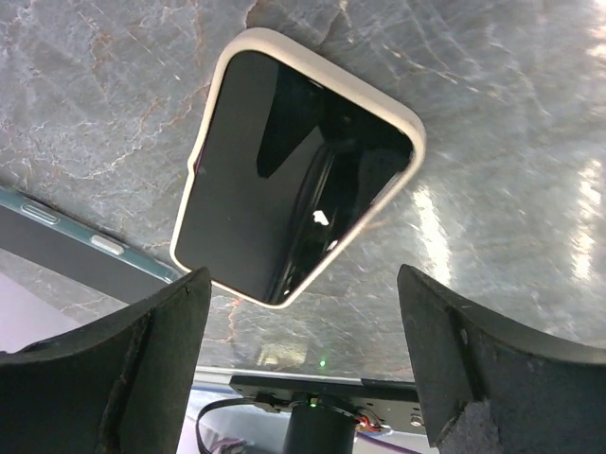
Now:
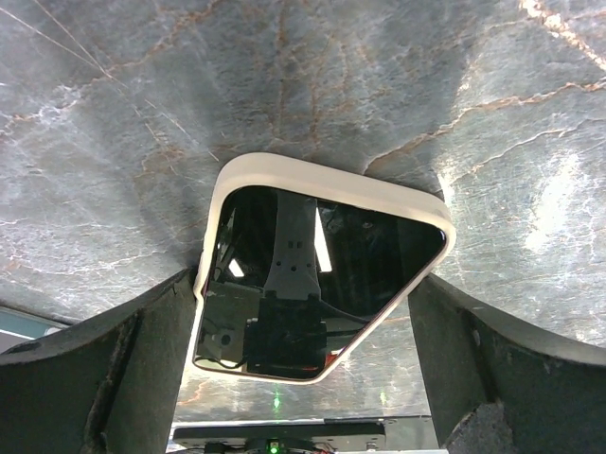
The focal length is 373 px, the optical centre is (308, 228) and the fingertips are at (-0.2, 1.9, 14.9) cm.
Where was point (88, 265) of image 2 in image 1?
[98, 167]
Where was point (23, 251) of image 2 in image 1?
[57, 155]
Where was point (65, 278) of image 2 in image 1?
[90, 183]
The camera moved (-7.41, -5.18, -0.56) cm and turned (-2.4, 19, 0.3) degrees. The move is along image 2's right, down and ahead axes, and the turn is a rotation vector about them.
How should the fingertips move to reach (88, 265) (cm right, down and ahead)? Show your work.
In image 1: (98, 167)
Lens distortion: small
With the camera's turn undone = (98, 167) rotated by (2.4, -19, -0.3) degrees = (-116, 131)
Shift in x = -116 − 88 = -204 px
Pixels from centre = -116 − 308 = -424 px
Depth = (focal length × move right − pixels from centre × move ahead) ÷ shift = (373 × (-7.41) − (-424) × (-0.56)) ÷ (-204) = (-2763.93 − 237.44) ÷ (-204) = -3001.37 ÷ (-204) = 14.7 cm
Right of the camera = (x − centre x) × depth ÷ focal length = (88 − 308) × 14.7 ÷ 373 = -8.7 cm
Down from the camera = (y − centre y) × depth ÷ focal length = (265 − 228) × 14.7 ÷ 373 = 1.5 cm
Offset = (right, down, depth) − fingertips = (-8.7, 1.5, 14.7) − (-0.2, 1.9, 14.9) = (-8.5, -0.4, -0.2) cm
Would closing now pinch that exact spot? no
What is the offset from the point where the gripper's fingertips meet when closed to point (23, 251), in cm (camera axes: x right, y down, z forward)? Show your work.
In image 1: (57, 155)
Lens distortion: small
With the camera's turn undone = (57, 155) rotated by (2.4, -19, -0.3) degrees = (-192, 110)
Shift in x = -192 − 23 = -215 px
Pixels from centre = -192 − 308 = -500 px
Depth = (focal length × move right − pixels from centre × move ahead) ÷ shift = (373 × (-7.41) − (-500) × (-0.56)) ÷ (-215) = (-2763.93 − 280) ÷ (-215) = -3043.93 ÷ (-215) = 14.2 cm
Right of the camera ≈ -11.1 cm
Down from the camera ≈ 0.9 cm
Offset = (right, down, depth) − fingertips = (-11.1, 0.9, 14.2) − (-0.2, 1.9, 14.9) = (-10.9, -1.0, -0.7) cm
Would closing now pinch that exact spot? no
